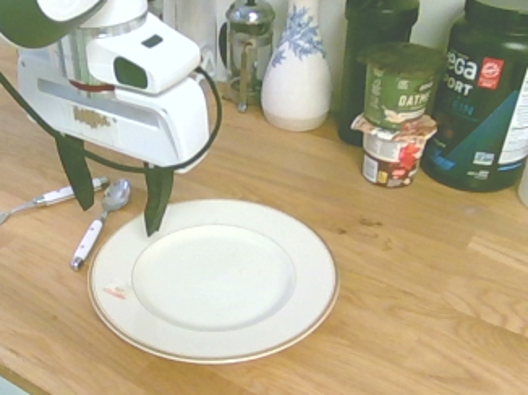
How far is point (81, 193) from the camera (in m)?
0.670
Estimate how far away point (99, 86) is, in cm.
54.5
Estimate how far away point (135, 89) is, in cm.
52.4
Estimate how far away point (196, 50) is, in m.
0.531
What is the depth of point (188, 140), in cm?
53.9
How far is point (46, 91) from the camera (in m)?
0.599
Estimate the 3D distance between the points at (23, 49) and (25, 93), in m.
0.040
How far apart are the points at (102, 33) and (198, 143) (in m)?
0.119
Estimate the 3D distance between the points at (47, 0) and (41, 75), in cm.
19.0
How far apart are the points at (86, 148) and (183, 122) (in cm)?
15.8
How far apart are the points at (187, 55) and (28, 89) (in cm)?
17.9
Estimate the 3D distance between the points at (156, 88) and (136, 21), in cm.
6.0
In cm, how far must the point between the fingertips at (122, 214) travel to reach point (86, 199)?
4.1
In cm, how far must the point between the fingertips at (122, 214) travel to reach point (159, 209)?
6.1
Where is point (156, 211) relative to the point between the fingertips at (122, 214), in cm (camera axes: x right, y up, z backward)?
4.0, 0.1, 4.8
